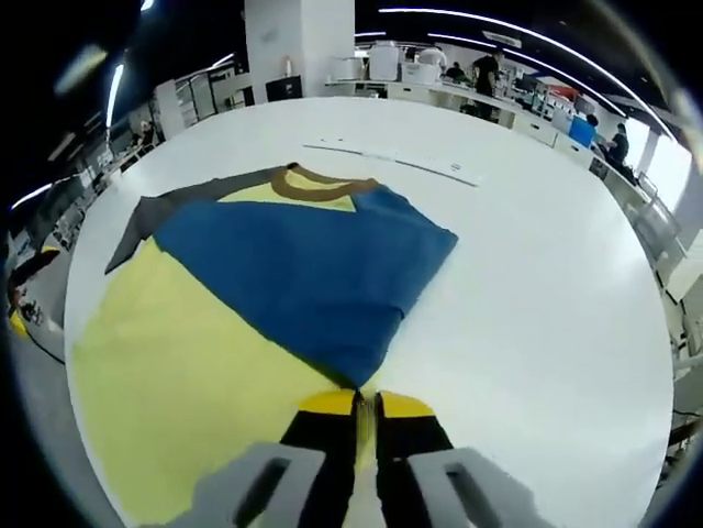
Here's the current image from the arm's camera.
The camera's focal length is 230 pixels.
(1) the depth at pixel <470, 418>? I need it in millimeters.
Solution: 106
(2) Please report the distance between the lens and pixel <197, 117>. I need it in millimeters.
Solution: 3355
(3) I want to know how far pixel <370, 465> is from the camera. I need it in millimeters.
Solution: 92
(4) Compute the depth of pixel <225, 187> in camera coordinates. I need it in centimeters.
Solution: 26.2
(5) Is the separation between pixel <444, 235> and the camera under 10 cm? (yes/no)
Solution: No.
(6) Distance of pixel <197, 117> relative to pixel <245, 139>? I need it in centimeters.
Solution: 588.5
